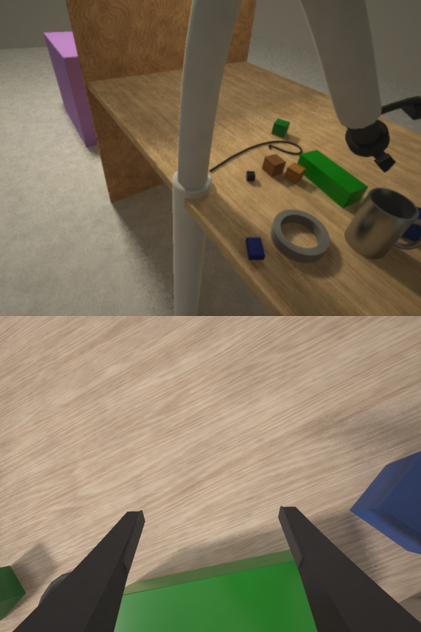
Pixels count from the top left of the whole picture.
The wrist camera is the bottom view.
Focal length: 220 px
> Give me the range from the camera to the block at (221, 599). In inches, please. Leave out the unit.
6.1
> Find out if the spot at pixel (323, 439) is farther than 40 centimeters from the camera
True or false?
False
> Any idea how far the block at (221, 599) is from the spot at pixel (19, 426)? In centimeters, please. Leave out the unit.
33.6
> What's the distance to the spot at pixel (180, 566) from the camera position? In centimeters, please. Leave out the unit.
21.1
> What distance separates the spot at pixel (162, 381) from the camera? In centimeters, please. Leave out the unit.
25.5
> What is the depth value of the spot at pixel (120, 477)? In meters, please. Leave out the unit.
0.245
